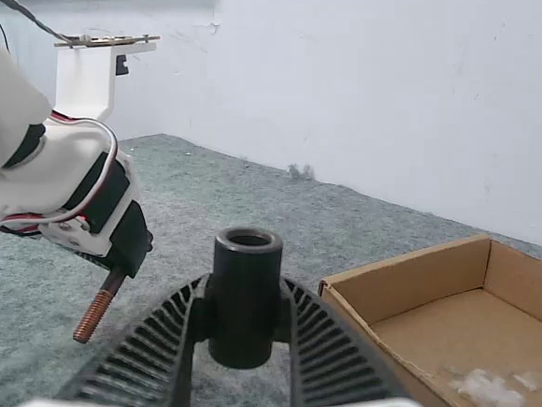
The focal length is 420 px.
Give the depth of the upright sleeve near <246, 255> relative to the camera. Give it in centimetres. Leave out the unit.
10.7
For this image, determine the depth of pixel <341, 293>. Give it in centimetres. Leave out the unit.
24.6
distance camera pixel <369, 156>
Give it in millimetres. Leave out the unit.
539
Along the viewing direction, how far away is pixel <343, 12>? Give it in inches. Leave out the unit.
20.1
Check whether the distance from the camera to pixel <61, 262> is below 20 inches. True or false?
True.
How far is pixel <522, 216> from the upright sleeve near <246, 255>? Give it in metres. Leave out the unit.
0.429
